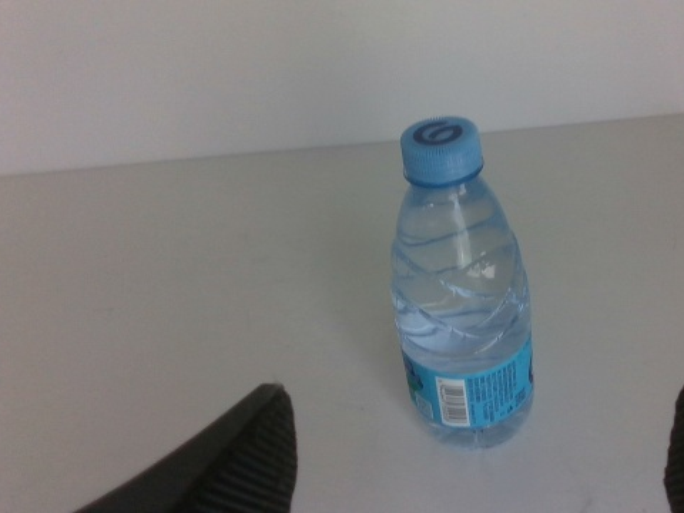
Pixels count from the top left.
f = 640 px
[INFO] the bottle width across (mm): 61
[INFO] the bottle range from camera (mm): 264
